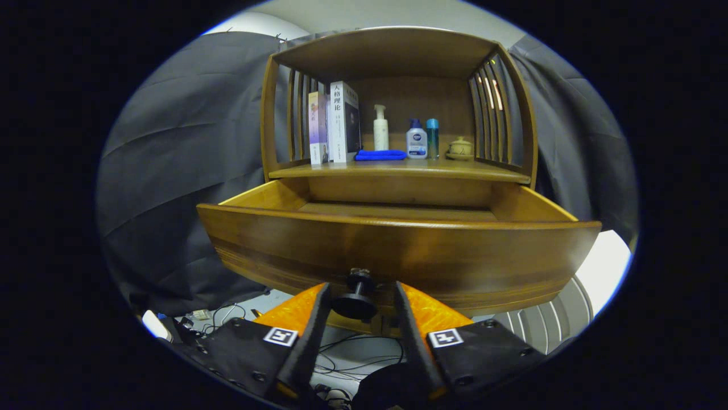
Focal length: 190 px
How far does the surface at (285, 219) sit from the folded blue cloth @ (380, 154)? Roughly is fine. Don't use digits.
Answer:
Thirty-eight centimetres.
